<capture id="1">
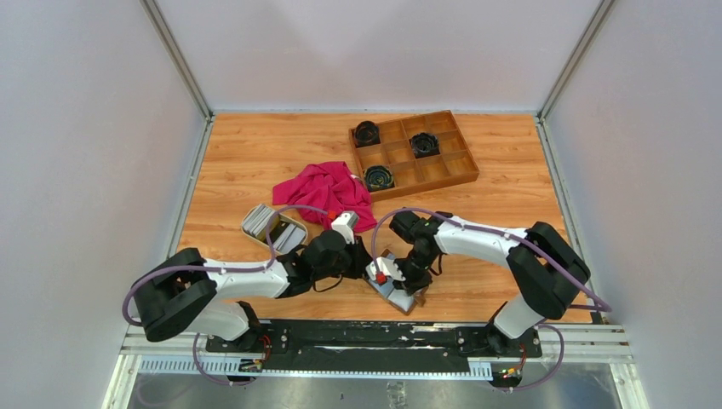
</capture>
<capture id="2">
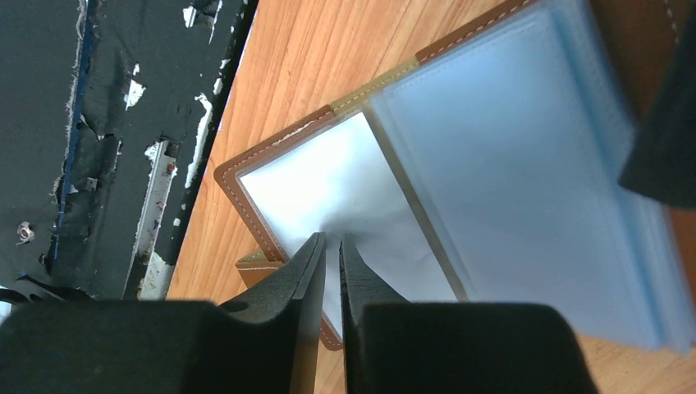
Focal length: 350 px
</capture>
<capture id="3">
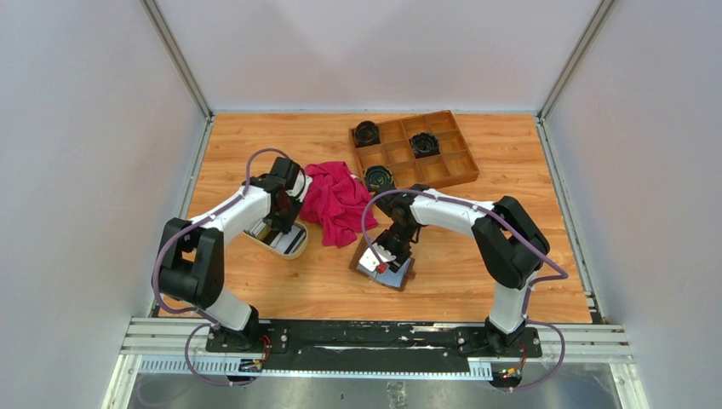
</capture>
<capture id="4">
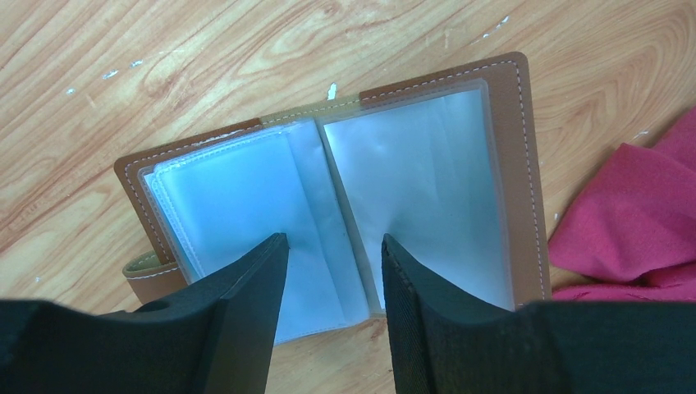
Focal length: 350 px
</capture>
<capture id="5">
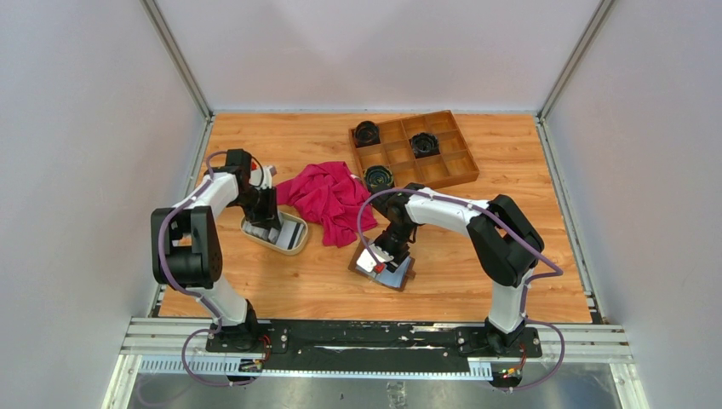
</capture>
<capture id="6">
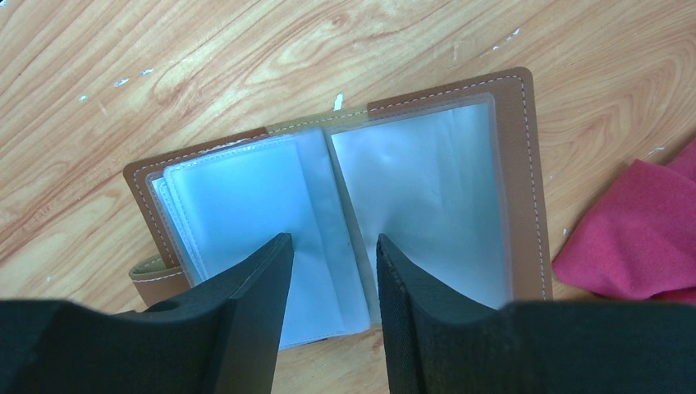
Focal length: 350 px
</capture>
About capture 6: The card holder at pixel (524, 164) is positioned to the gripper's right.
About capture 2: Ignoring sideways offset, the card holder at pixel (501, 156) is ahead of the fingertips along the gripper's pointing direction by 1.6 centimeters.
